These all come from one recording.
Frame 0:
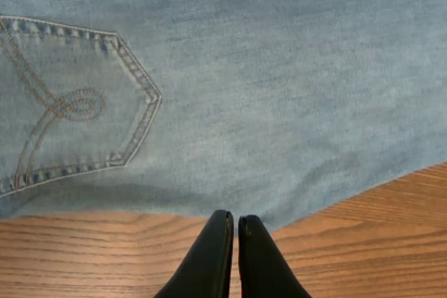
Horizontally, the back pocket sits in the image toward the left.
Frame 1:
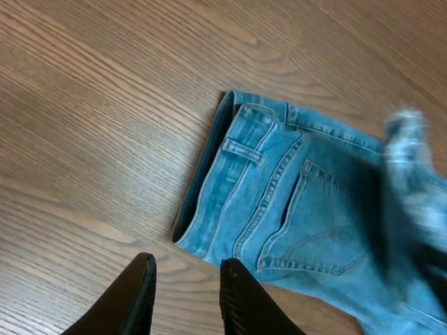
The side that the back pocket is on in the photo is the right.
